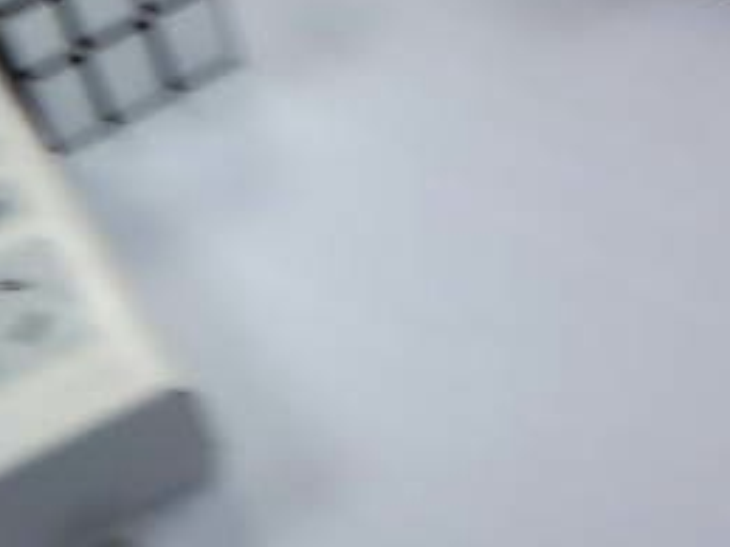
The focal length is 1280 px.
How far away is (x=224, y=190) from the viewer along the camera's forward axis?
1.006 feet

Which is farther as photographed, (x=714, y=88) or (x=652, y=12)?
(x=652, y=12)

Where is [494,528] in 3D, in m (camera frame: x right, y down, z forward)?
(0.022, 0.045, 0.233)

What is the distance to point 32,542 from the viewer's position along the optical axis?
0.23 m

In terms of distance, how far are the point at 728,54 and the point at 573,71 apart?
34 millimetres

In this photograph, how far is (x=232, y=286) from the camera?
0.28m

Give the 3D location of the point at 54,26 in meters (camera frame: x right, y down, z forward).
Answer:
(-0.075, -0.061, 0.305)

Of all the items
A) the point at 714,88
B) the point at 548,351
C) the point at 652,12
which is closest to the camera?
the point at 548,351

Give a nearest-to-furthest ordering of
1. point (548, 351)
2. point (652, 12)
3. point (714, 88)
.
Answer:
point (548, 351) → point (714, 88) → point (652, 12)

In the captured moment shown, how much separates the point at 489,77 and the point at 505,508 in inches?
4.87

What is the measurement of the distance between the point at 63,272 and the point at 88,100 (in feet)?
0.30

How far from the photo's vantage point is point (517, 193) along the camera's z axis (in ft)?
0.95

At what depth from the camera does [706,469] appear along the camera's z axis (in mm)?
236

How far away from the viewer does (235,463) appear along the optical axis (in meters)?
0.25

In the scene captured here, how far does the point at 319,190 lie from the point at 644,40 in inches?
3.43

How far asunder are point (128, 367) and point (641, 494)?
0.09 metres

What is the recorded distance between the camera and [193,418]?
229 mm

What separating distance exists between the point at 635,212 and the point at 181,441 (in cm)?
11.1

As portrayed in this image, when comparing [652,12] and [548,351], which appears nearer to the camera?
[548,351]

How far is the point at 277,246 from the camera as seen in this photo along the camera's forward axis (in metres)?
0.29

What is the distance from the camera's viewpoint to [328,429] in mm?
252

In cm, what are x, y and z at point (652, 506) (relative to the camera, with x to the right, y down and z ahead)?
(4.8, 4.0, 23.2)
